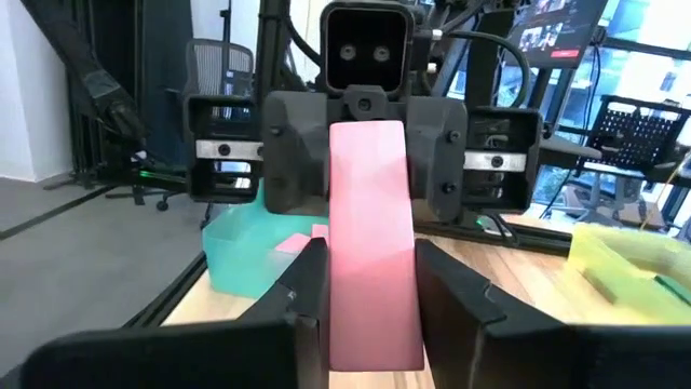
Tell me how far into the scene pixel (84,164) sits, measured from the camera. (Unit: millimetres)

2788 millimetres or so.

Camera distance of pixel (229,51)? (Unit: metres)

Approximately 2.444 metres.

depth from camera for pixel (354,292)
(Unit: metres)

Looks like 0.087 metres.

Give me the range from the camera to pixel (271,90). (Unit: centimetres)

Around 54.1 centimetres.

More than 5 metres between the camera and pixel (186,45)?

No.

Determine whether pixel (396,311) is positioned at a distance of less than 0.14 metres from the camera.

Yes.

